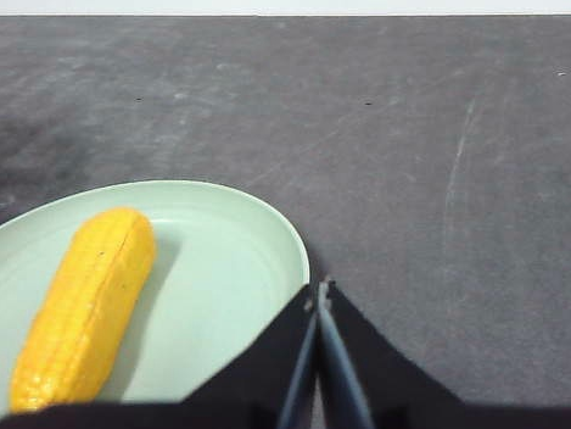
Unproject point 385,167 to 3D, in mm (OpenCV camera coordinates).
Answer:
(75, -35, 410)

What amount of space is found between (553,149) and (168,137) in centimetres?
31.4

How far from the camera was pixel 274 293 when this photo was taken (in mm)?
298

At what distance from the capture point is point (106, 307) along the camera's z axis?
266 millimetres

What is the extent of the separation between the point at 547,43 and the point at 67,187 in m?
0.523

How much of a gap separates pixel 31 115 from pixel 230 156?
0.725 ft

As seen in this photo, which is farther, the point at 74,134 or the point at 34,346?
the point at 74,134

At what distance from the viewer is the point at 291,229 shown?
31.2cm

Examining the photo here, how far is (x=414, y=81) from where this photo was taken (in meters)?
0.541

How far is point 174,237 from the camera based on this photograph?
350mm

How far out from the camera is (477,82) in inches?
20.73

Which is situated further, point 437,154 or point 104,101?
point 104,101

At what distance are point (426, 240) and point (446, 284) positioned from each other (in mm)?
39

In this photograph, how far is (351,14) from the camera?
0.740 metres

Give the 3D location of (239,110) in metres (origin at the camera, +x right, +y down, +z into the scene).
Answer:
(-0.043, -0.097, 0.511)

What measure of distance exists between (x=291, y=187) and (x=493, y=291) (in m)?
0.162

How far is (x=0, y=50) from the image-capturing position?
2.298 feet

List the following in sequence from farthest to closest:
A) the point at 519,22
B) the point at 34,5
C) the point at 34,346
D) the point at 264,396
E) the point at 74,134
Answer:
the point at 34,5 > the point at 519,22 > the point at 74,134 > the point at 34,346 > the point at 264,396

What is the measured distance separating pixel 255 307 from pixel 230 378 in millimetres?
209

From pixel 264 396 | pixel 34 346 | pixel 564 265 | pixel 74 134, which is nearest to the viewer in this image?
pixel 264 396

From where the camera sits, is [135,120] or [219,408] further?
[135,120]

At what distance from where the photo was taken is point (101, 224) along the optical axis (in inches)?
12.11

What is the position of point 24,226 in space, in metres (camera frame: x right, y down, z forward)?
(-0.156, 0.007, 0.342)
